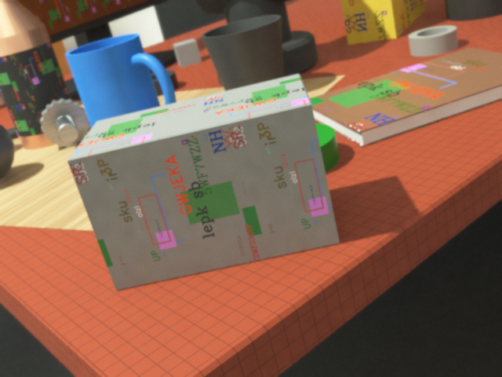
Operator: depth from camera for the mug at x=118, y=78
Give it in metres.
Robot: Somewhere near 0.527 m.
Operator: quick q: the box at x=206, y=183 farther from cam than the block at x=187, y=53?
Robot: No
Operator: What's the range from the camera to the point at x=393, y=1 in metres?
Robot: Approximately 0.733 m.
Operator: What's the z-distance of the point at x=121, y=206 from the camera in metres?
Robot: 0.316 m or so.
Operator: depth check: the point at x=445, y=315 vs the point at x=74, y=140, which is farther
Robot: I think the point at x=445, y=315.
Operator: Is it the point at x=240, y=173 or the point at x=283, y=41 that's closer to the camera?
Robot: The point at x=240, y=173 sits closer.
Operator: Distance of the point at x=230, y=101 from the lens in metres?
Robot: Depth: 0.334 m.
